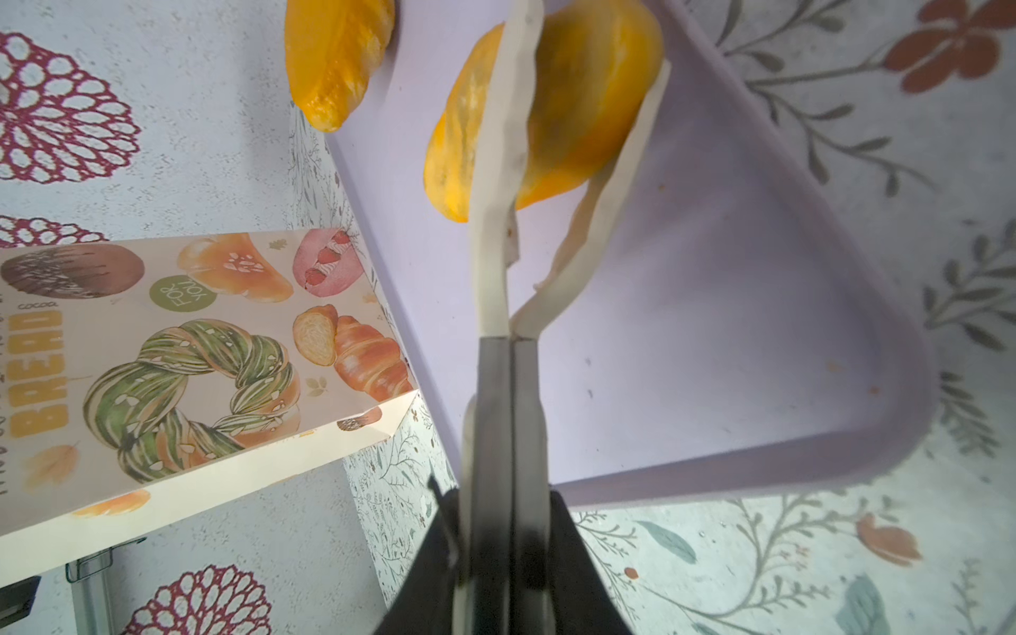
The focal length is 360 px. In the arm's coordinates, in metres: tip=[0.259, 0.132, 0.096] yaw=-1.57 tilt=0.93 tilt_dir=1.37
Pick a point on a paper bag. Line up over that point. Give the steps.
Paper bag: pixel (191, 358)
Spot straight below the gripper: (659, 406)
Gap right in the picture: about -0.265 m
Gap up in the picture: about -0.033 m (measured parallel to the ground, though from here the point appears above the landing spot)
Picture right, in the arm's axes = (cos(yaw), sin(yaw)) = (cos(-1.57), sin(-1.57)) = (0.001, -1.000)
Picture up, in the arm's axes = (-sin(yaw), cos(yaw)) = (1.000, 0.001)
Move = gap right * picture right + gap up * picture up = -0.265 * (0.001, -1.000) + (-0.033) * (1.000, 0.001) = (-0.033, 0.265) m
New position = tip + move = (0.259, 0.132) + (-0.033, 0.265) = (0.226, 0.397) m
Length of the move = sqrt((-0.033)^2 + 0.265^2) = 0.267 m
Lined up to begin with (within 0.02 m)? 0.267 >= 0.02, so no
